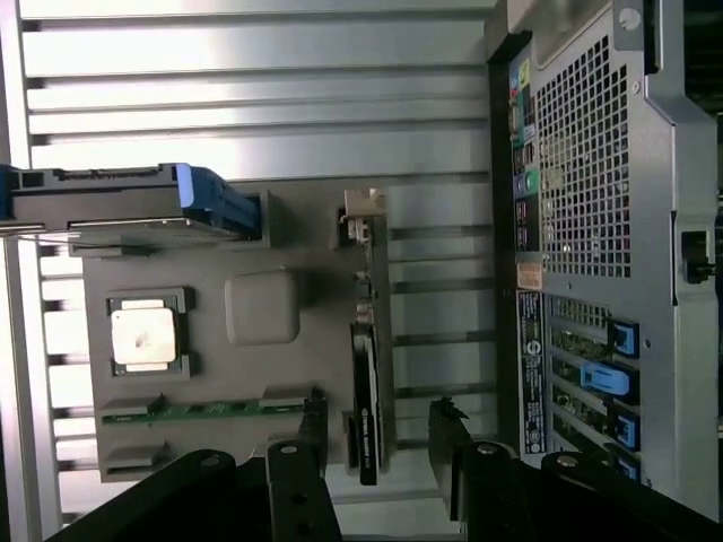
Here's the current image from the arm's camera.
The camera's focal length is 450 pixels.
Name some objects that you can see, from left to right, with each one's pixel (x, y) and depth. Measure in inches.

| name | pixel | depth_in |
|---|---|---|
| green RAM module | [159, 412] | 11.9 |
| grey component tray | [304, 226] | 12.6 |

